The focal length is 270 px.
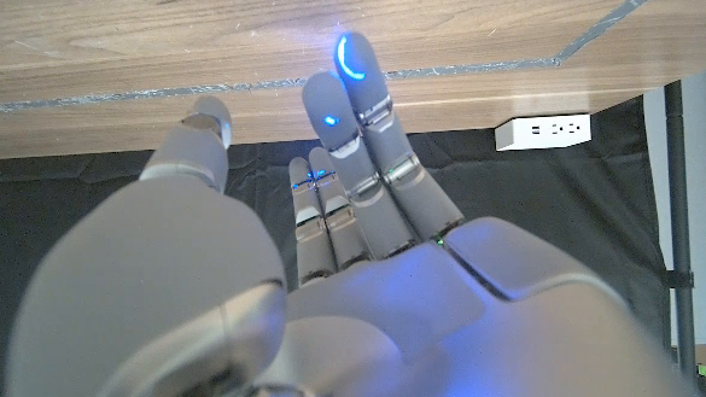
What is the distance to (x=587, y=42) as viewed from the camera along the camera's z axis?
27.0 centimetres

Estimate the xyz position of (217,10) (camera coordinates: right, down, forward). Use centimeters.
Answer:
(-10.0, -12.8, 20.0)

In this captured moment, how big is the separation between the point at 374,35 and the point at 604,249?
1.867ft

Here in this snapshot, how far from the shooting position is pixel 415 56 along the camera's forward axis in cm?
27.7

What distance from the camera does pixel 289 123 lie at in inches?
18.31

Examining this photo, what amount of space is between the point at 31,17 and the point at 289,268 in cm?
45.4

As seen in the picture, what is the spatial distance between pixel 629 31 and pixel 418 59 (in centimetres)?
19.3

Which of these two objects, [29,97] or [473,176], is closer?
[29,97]

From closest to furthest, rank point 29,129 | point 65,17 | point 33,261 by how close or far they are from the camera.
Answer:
point 65,17 → point 29,129 → point 33,261

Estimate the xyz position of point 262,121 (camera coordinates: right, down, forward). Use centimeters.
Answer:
(-15.0, -11.7, 44.5)

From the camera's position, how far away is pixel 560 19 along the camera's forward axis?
23.4 centimetres

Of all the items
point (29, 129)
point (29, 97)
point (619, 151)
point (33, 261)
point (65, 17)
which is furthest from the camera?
point (33, 261)

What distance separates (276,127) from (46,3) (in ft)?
1.00

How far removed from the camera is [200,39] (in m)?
0.23

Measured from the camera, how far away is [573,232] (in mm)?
524

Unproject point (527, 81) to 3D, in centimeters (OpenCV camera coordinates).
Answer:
(22.5, -13.8, 35.1)

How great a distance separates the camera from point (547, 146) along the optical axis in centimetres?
52.4

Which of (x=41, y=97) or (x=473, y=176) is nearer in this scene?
(x=41, y=97)

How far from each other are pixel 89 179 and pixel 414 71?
2.401 feet

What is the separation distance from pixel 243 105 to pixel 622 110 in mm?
667

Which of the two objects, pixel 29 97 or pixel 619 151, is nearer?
pixel 29 97

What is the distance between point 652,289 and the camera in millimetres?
486

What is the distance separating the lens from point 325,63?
11.09 inches
